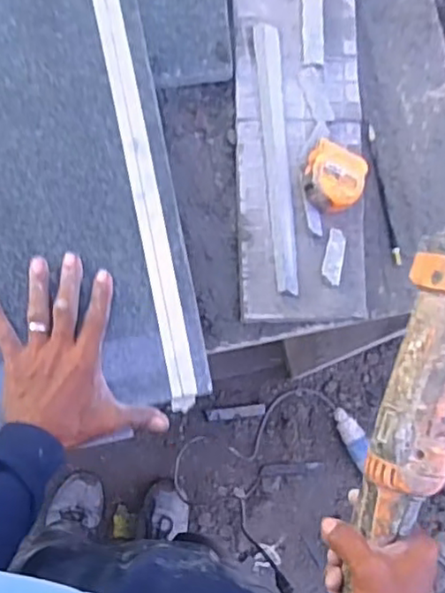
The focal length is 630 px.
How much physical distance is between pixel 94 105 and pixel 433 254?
13.73 inches

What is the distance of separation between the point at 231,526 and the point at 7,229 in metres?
0.958

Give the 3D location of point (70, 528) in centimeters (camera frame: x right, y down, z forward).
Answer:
(-20.2, 30.6, 78.0)

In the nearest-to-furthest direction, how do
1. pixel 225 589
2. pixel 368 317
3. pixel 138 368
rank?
pixel 225 589 < pixel 138 368 < pixel 368 317

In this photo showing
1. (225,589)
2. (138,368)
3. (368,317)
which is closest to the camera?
(225,589)

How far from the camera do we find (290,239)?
68.5cm

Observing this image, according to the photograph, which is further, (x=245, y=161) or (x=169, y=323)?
(x=245, y=161)

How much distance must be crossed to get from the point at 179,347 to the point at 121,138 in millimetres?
203

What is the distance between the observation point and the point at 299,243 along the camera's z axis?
686 millimetres

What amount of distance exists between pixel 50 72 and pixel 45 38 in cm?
3.2

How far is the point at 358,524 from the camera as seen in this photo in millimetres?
510

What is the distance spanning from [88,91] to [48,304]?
0.206 m

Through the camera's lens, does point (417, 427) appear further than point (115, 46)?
No

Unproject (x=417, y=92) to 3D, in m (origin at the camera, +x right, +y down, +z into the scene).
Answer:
(0.200, -0.201, 0.761)

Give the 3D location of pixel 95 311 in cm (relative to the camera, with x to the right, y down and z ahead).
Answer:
(-11.9, 1.7, 59.0)

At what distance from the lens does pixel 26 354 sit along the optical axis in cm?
56.1

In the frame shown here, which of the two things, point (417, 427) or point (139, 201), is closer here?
point (417, 427)

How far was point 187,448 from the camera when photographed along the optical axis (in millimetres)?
1363

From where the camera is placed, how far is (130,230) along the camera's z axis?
62.9 cm

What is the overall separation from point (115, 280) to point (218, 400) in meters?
0.830

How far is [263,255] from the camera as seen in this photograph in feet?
2.226

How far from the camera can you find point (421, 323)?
482 mm

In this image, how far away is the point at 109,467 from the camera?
1.329 meters
